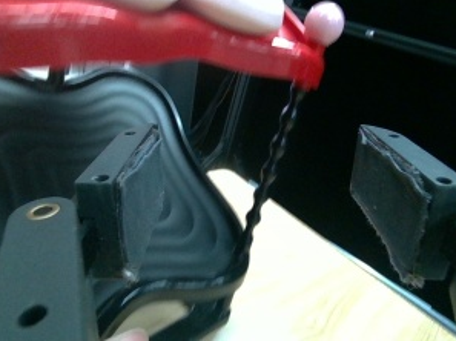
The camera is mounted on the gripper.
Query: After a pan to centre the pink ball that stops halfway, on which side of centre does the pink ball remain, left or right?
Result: Right.
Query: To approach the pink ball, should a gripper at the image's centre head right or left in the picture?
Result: Right.
